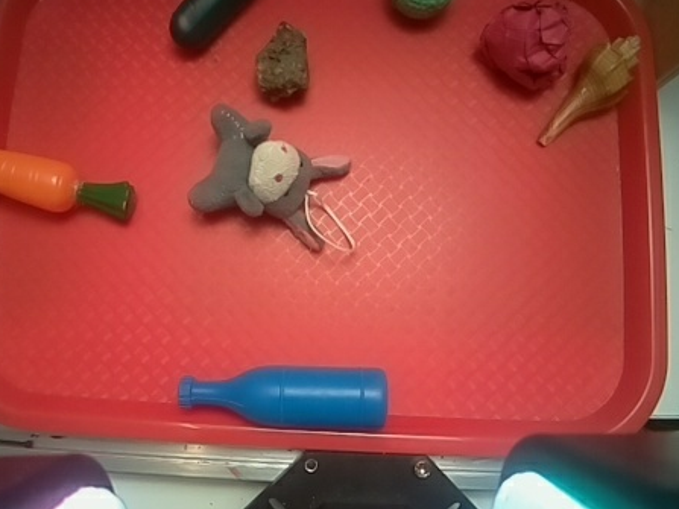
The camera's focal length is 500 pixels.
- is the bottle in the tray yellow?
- no, it's blue
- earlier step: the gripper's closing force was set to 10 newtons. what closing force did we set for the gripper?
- it was set to 10 newtons.
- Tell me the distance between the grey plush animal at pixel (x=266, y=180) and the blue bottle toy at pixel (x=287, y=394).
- 11.1 cm
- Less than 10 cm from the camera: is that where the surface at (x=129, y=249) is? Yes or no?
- No
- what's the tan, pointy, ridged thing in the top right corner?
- it looks like a spiral seashell.
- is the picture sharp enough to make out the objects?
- yes, mostly clear
